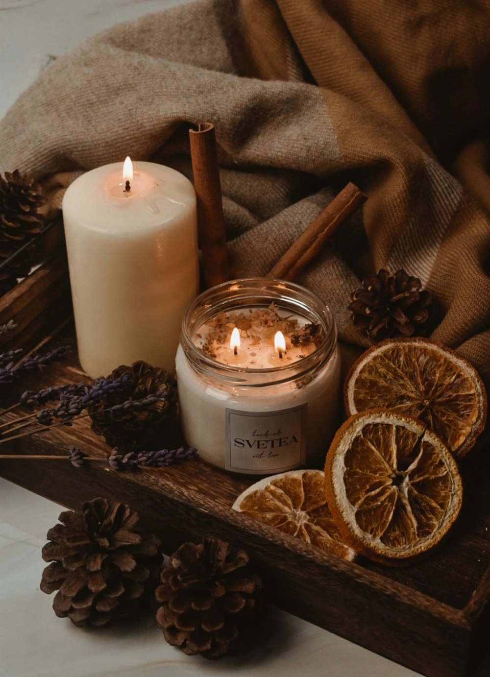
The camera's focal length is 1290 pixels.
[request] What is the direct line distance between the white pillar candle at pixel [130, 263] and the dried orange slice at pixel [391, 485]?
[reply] My estimate is 16.7 centimetres.
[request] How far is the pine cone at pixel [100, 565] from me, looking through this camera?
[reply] Its depth is about 56.3 centimetres.
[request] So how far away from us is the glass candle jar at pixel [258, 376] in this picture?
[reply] 59.2 centimetres from the camera.
